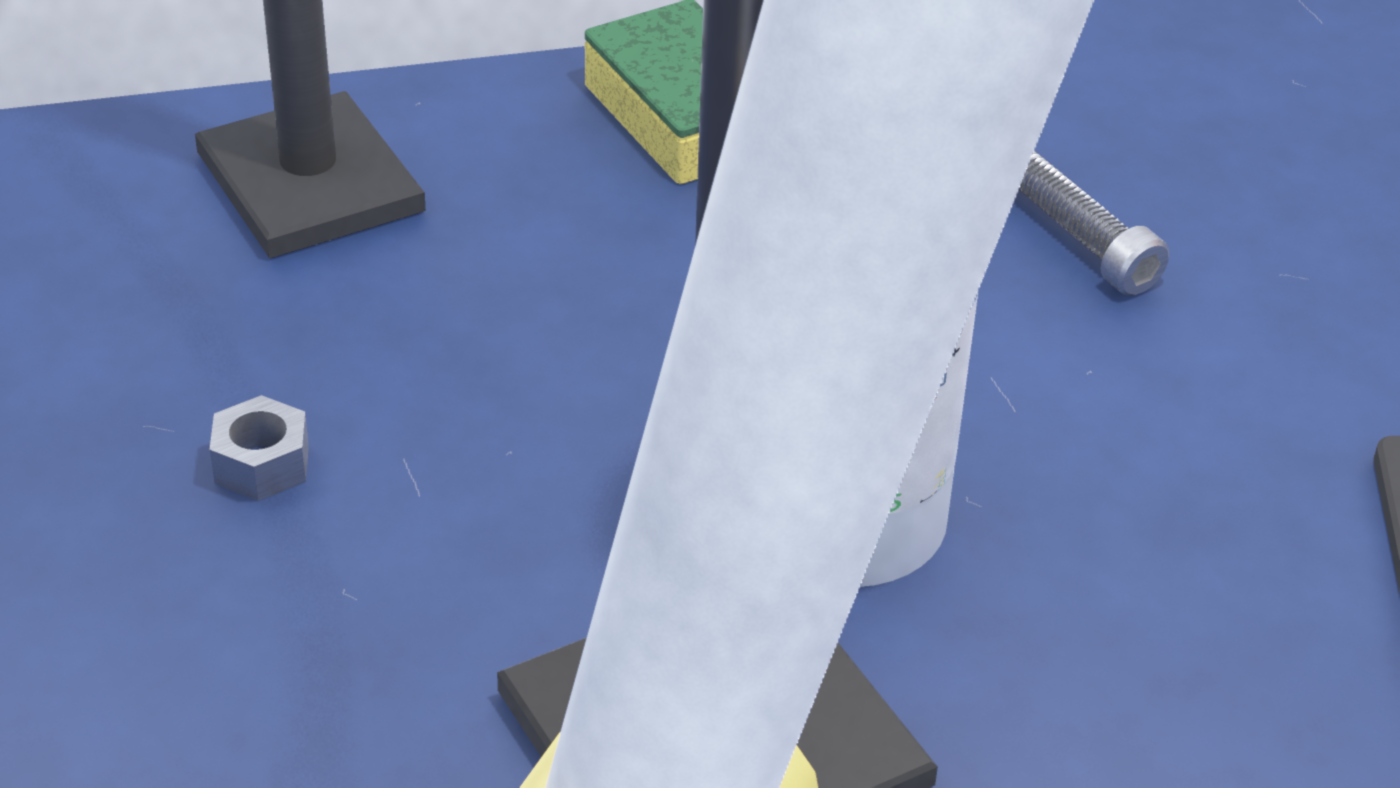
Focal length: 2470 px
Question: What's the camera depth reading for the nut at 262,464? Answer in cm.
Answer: 103.0 centimetres

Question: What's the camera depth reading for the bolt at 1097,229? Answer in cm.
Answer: 116.2 centimetres

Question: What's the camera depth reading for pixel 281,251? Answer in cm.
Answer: 116.1 centimetres

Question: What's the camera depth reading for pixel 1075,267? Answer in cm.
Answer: 117.5 centimetres

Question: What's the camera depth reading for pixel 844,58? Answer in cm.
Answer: 45.9 centimetres

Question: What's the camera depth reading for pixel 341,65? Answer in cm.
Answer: 165.7 centimetres

